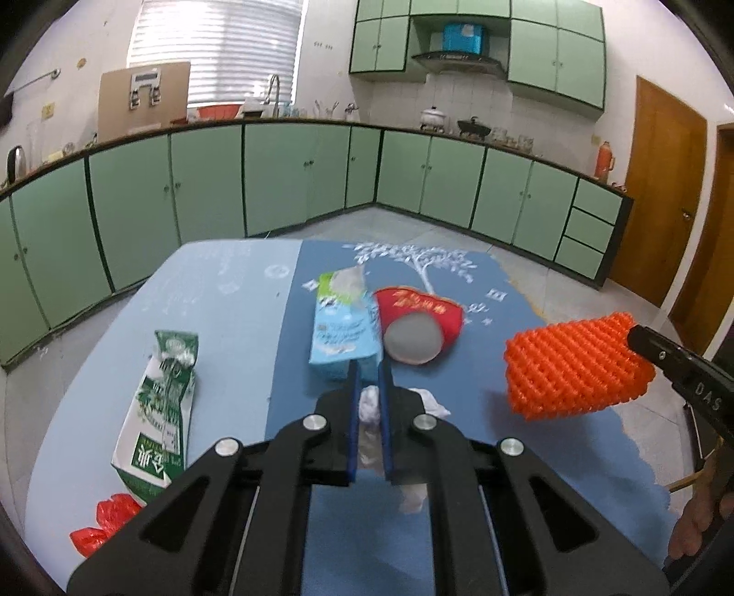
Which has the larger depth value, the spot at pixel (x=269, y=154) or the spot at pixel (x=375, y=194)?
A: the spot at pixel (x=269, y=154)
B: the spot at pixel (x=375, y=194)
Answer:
B
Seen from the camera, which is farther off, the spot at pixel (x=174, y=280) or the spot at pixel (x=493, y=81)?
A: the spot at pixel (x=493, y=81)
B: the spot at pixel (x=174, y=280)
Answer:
A
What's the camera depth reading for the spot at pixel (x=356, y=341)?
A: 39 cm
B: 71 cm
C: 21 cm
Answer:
C
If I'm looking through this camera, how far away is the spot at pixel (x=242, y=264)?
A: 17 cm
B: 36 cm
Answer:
B
